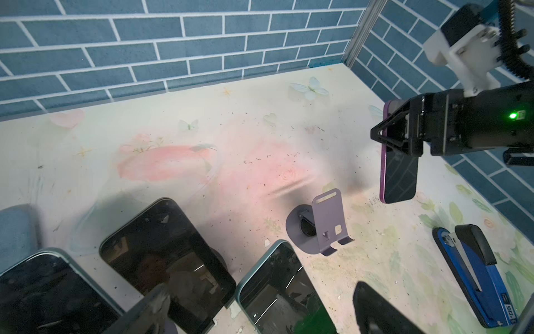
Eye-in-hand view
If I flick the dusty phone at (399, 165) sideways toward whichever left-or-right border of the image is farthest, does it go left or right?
Left
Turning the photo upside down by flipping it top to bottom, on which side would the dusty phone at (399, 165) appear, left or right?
Right
